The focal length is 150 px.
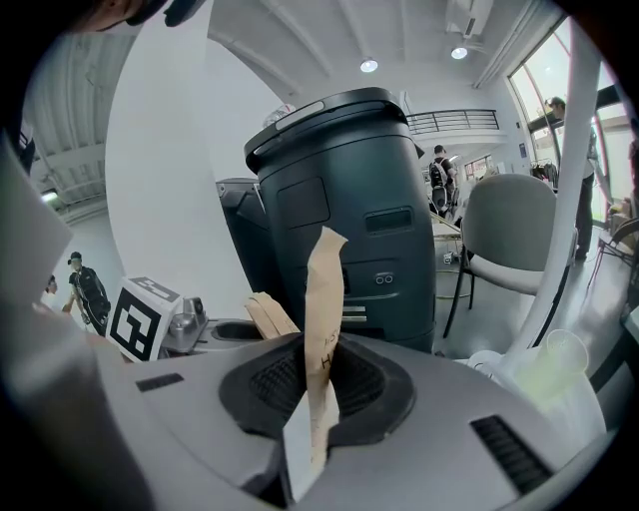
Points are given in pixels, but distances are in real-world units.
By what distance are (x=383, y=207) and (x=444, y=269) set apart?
4.773ft

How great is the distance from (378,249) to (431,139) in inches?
221.91

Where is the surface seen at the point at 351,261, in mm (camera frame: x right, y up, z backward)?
(86, -17, -420)

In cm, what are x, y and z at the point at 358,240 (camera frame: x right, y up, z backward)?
(10.0, 4.3, -39.4)

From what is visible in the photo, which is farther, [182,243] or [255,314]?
[182,243]

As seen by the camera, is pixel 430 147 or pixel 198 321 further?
pixel 430 147

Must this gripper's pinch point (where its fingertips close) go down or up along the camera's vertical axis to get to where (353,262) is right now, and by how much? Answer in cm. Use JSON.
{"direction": "up", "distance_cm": 3.3}

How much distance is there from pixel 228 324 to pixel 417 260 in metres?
0.45

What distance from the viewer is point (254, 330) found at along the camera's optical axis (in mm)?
173

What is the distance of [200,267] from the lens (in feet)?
0.88

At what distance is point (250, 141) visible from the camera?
13.43 inches

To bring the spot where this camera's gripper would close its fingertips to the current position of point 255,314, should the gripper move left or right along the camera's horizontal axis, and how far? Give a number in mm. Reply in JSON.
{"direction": "left", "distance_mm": 66}

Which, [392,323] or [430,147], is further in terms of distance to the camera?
[430,147]

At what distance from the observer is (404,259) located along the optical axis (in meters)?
0.38

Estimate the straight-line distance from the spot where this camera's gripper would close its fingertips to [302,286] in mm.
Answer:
423

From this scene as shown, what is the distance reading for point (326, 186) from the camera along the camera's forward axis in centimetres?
37.4

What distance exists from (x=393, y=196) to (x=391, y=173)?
57 mm

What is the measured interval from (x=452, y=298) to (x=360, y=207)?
1112 millimetres

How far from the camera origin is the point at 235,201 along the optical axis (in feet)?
2.06

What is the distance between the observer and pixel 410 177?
1.060ft

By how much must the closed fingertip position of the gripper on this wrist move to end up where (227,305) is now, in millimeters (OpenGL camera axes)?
(-215, -65, -206)

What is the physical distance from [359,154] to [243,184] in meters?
0.63

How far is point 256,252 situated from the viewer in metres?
0.71

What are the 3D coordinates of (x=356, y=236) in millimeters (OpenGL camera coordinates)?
(94, 53, -392)

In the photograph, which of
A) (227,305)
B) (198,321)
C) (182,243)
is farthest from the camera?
(227,305)

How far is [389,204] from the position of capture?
0.35m

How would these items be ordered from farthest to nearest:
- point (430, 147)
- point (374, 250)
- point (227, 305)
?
1. point (430, 147)
2. point (374, 250)
3. point (227, 305)
